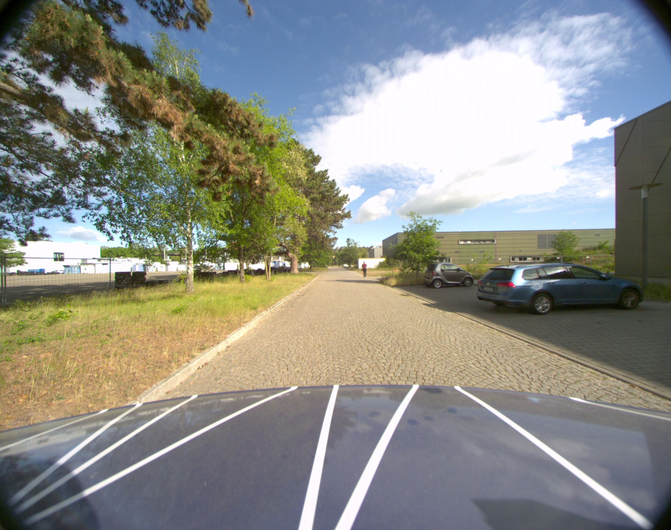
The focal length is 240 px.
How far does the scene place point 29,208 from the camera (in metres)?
6.94

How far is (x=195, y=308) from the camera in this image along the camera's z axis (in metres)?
6.60

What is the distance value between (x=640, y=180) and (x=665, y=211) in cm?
239

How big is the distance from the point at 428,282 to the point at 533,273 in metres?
7.82

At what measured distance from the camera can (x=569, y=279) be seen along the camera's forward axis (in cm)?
693

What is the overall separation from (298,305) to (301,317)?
2516 millimetres

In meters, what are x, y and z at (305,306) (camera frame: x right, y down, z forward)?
(-1.30, 1.61, 9.67)

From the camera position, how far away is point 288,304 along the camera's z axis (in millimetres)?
10674

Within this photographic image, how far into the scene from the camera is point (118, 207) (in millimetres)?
7210

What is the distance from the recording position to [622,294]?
6807 millimetres

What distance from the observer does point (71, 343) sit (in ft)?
14.0

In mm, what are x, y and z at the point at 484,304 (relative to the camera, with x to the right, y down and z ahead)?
(4923, 1217, 7867)

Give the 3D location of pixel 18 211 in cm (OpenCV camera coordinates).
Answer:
(-941, -165, 697)

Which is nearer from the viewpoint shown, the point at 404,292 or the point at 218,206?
the point at 218,206

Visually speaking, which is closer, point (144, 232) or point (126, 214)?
point (126, 214)

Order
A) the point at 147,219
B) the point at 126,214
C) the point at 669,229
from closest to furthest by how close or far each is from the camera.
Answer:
the point at 126,214 < the point at 147,219 < the point at 669,229

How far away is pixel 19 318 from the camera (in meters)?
6.07

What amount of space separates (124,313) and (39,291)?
17.9 metres

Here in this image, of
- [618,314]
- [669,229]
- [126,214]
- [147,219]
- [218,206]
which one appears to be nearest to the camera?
[218,206]

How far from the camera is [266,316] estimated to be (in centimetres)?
761

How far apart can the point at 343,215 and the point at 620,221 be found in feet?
76.1

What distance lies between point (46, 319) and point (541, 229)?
93.2 m

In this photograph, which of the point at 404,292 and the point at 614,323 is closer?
the point at 614,323
